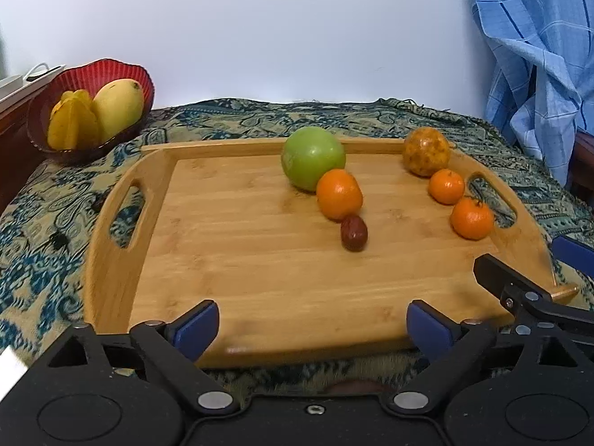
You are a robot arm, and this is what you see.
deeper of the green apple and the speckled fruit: speckled fruit
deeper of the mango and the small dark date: mango
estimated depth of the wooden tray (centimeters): 24.3
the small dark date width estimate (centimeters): 2.1
